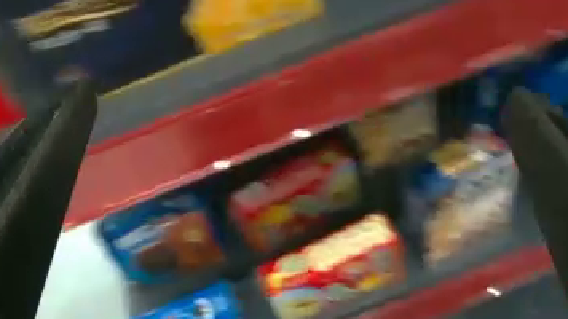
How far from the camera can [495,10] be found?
11.95 inches

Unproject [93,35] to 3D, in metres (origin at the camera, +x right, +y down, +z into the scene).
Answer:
(-0.096, -0.062, 0.262)

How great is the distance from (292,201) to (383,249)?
4.67 inches

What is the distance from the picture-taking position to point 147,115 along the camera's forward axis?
0.286 meters

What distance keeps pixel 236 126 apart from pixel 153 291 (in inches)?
18.02

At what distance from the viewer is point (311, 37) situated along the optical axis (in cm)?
29.9

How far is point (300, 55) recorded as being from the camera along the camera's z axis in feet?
0.958

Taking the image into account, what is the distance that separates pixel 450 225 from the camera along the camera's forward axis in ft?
1.987

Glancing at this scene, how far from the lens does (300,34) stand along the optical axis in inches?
11.84

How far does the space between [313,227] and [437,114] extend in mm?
223

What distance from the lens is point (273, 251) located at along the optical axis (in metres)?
0.699

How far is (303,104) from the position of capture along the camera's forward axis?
0.299m

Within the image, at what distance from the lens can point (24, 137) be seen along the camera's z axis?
9.8 cm

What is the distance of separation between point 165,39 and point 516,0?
199 mm

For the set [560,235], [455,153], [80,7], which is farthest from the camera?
[455,153]

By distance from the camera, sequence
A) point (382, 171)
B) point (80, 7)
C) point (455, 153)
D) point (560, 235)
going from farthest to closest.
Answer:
point (382, 171) > point (455, 153) > point (80, 7) > point (560, 235)

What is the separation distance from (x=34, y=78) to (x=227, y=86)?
10.1cm

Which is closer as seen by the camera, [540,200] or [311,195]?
[540,200]

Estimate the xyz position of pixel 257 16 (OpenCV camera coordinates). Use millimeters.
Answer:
(-14, -79, 289)

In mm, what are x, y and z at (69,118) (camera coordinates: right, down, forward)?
(-43, -8, 104)

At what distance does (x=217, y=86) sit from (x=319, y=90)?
5.7 cm

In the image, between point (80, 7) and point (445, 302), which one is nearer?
point (80, 7)

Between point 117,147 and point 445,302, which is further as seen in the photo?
point 445,302
